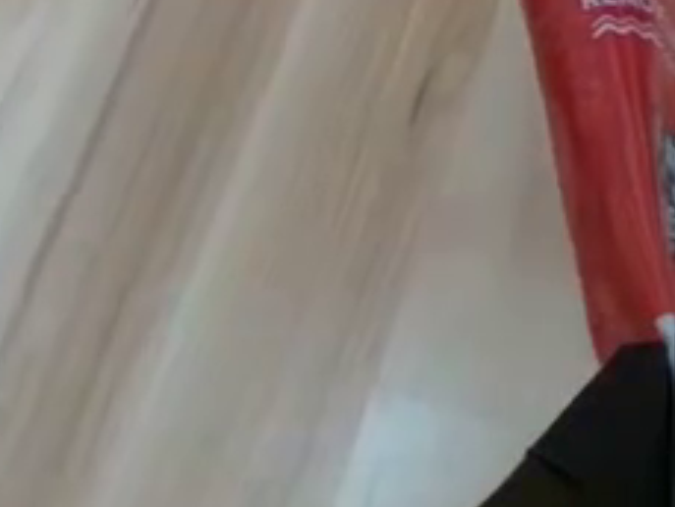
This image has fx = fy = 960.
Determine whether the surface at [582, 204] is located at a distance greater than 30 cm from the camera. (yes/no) no
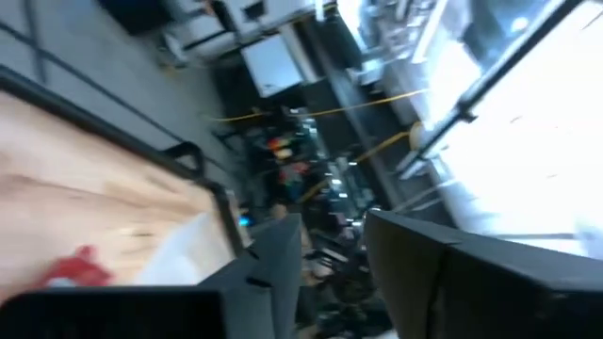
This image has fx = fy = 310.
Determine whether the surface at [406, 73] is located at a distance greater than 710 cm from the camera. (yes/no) no
